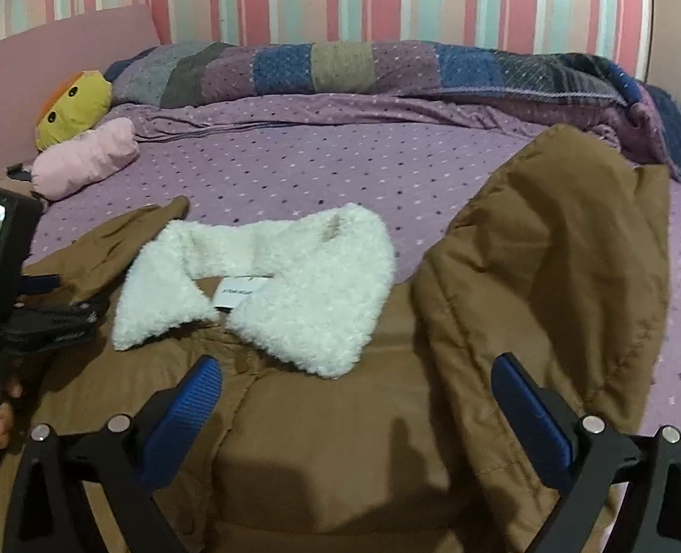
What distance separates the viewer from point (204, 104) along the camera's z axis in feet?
2.490

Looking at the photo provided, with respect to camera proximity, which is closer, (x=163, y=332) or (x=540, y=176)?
(x=540, y=176)

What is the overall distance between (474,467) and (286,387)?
12.3cm

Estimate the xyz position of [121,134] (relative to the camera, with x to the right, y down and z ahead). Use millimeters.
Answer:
(-502, -310, 563)

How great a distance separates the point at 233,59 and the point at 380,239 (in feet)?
2.703

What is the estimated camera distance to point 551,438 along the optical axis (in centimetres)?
6.5

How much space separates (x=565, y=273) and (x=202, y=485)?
9.39 inches

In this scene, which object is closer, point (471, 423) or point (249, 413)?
point (471, 423)

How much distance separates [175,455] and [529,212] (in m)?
0.222

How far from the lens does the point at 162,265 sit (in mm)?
263

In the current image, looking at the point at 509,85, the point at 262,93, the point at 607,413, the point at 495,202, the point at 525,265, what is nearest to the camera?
the point at 607,413

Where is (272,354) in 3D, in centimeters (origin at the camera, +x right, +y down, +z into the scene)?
(-4.5, 5.1, 20.8)

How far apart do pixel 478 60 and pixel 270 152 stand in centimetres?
54.9

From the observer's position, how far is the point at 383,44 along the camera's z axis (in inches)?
26.34

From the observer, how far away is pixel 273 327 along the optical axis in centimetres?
21.0

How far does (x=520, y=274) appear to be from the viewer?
17.8 centimetres

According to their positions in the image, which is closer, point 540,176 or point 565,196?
point 565,196

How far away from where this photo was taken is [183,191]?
0.493 m

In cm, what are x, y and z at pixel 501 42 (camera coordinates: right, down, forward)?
(59.9, -86.9, 87.0)

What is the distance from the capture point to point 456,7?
32.57 inches

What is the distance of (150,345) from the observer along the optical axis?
0.224 meters

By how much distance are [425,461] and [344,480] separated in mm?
46

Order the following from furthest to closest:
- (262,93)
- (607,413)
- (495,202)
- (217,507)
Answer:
(262,93)
(495,202)
(217,507)
(607,413)
